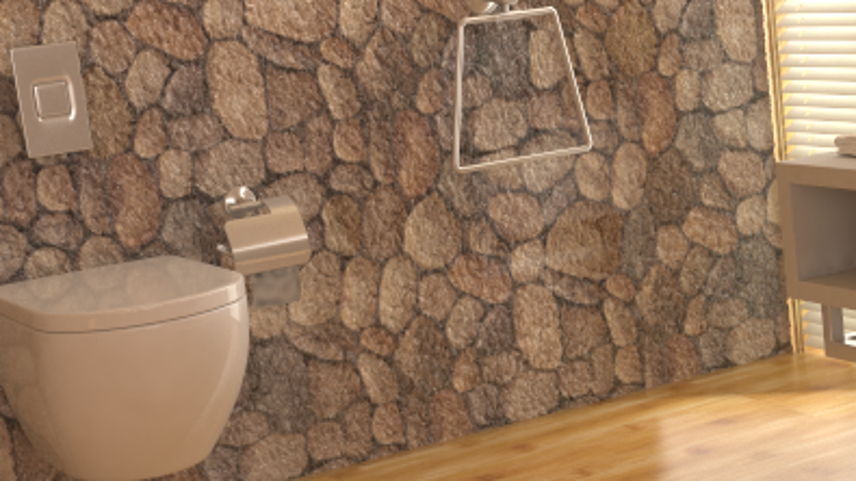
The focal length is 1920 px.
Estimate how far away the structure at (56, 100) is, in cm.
354.1
